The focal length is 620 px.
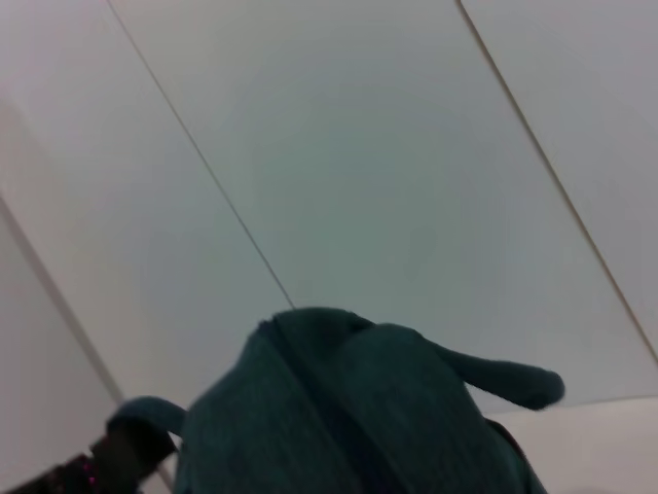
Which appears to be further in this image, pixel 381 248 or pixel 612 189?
pixel 381 248

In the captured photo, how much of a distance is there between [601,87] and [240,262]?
1.519 feet

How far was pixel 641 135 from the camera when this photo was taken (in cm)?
39.4

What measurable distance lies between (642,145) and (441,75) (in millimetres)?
148

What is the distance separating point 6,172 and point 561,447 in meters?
1.045

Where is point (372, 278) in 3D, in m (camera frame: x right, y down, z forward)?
(0.036, 0.029, 0.605)

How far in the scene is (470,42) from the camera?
1.442 ft

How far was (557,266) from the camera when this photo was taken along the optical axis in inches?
18.52

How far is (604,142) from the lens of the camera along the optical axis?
0.410 m

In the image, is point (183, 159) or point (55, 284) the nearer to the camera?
point (183, 159)

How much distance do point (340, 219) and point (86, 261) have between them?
24.87 inches

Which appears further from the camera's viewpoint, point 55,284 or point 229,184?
point 55,284

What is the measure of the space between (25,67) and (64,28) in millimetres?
160

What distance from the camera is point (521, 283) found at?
1.634 feet

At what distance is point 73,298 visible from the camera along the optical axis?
1187 millimetres

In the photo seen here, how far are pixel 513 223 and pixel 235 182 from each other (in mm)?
324

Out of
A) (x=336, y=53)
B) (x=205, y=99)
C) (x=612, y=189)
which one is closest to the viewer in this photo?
(x=612, y=189)

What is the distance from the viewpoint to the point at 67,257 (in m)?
1.116

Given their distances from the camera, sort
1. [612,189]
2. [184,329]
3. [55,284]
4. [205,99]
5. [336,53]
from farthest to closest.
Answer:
[55,284]
[184,329]
[205,99]
[336,53]
[612,189]

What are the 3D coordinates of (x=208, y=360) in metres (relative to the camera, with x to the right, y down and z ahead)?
(-0.186, 0.163, 0.911)

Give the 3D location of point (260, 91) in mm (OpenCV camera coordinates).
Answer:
(-72, -151, 596)

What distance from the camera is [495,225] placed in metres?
0.490

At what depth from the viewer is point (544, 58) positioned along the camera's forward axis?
0.411 m
